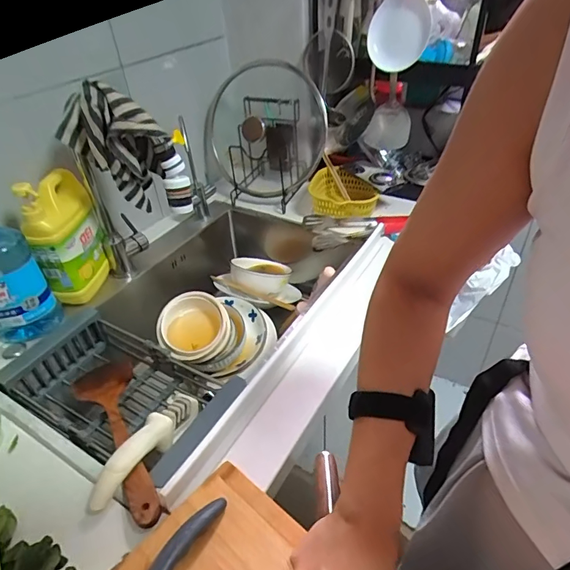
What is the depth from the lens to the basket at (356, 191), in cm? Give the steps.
Edges: (309, 192), (379, 192)
Actual size across the line of sight ≈ 16.7 cm
Size in the image = 379 − 309 = 70 px
Focal length ≈ 430 px
Distance = focal length × actual size / size in the image = 430 × 16.7 / 70 = 102.6 cm
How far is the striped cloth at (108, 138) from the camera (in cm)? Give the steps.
Edges: (70, 95), (164, 178)
Actual size across the line of sight ≈ 19.8 cm
Size in the image = √((164 − 70)² + (178 − 95)²) = 125 px
Distance = focal length × actual size / size in the image = 430 × 19.8 / 125 = 68.1 cm
